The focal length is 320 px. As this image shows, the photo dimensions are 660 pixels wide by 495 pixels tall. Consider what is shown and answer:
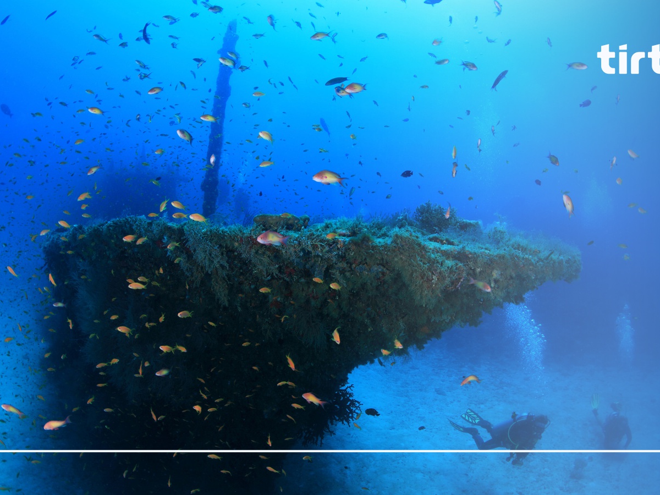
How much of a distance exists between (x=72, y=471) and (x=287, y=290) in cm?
660

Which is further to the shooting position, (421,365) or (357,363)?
(421,365)

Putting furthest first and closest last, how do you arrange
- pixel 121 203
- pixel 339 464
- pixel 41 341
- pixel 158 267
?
pixel 121 203
pixel 41 341
pixel 339 464
pixel 158 267

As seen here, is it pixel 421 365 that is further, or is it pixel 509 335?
pixel 509 335

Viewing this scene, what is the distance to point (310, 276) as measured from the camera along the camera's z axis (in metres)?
4.83

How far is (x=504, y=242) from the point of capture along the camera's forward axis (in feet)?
22.6

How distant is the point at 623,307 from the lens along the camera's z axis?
112ft

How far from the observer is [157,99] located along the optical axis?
180 feet

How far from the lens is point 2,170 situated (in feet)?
128

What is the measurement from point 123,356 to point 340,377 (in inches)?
162

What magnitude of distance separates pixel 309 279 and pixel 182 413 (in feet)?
12.6

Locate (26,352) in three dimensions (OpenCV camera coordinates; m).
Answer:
(-11.80, 4.07, 11.86)

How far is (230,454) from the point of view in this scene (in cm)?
584

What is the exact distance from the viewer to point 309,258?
4.64m

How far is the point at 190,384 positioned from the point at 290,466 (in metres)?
3.28

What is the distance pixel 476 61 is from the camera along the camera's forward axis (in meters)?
74.4

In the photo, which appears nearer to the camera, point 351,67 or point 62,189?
point 62,189

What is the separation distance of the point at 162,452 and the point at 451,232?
7309 mm

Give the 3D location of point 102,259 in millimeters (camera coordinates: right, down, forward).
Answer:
(-4418, 234, 5987)

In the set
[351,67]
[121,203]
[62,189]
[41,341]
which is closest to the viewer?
[41,341]

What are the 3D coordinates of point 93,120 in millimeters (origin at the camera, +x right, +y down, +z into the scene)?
(-39970, -21403, 52111)

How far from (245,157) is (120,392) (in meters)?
64.4

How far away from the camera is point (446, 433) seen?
1111cm
